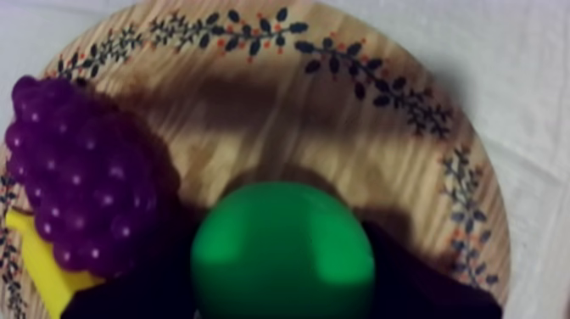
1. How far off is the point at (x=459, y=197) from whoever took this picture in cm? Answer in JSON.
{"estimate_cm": 13.4}
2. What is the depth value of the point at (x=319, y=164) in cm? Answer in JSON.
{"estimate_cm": 14.2}
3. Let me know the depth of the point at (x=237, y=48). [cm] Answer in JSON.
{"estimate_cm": 14.2}
